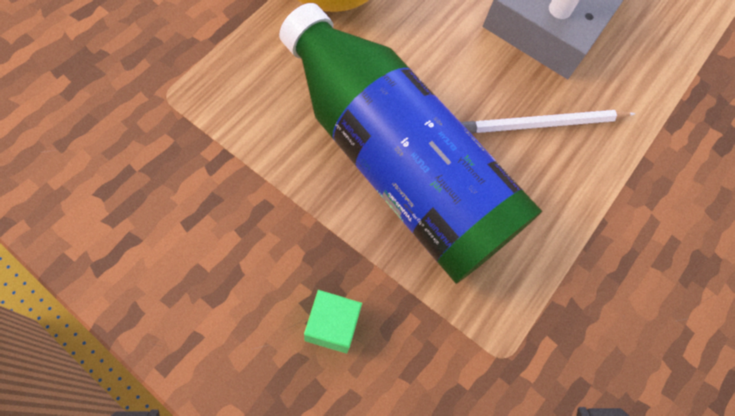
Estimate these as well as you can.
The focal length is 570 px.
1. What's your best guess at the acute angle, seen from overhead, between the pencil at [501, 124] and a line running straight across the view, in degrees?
approximately 8 degrees
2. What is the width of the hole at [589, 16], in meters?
approximately 0.006 m
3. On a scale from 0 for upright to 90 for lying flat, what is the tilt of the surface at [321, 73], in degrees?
approximately 40 degrees
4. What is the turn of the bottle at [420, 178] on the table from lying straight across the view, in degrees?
approximately 51 degrees
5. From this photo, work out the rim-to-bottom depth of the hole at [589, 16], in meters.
approximately 0.003 m
